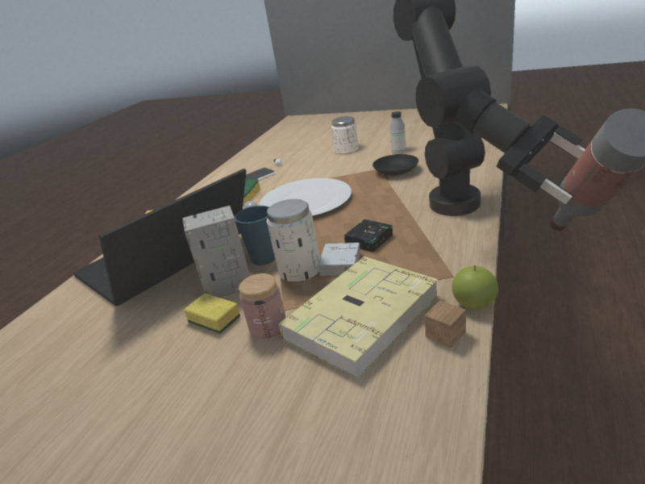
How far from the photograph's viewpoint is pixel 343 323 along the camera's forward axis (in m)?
0.76

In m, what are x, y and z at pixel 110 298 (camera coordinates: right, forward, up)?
(-0.442, 0.977, -0.116)

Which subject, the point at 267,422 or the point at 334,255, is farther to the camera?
the point at 334,255

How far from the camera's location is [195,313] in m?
0.85

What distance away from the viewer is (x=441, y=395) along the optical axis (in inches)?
25.58

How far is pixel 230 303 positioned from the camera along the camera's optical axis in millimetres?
862

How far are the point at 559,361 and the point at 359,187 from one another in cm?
83.5

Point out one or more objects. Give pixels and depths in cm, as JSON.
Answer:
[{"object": "plate", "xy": [311, 192], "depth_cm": 132.2}, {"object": "bottle", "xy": [397, 134], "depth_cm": 146.5}]

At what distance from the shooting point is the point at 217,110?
5349 mm

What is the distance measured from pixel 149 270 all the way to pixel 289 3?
138.8 cm

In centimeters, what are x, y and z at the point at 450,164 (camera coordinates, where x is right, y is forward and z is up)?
(27.8, 102.4, 16.8)

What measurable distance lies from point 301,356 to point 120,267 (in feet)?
1.32

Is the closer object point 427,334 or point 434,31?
point 427,334

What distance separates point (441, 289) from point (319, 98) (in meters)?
1.41

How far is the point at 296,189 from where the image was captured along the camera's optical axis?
134.7 centimetres

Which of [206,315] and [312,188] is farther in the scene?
[312,188]

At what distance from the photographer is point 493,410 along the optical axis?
52.78 inches

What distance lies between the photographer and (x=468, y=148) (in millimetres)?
1032
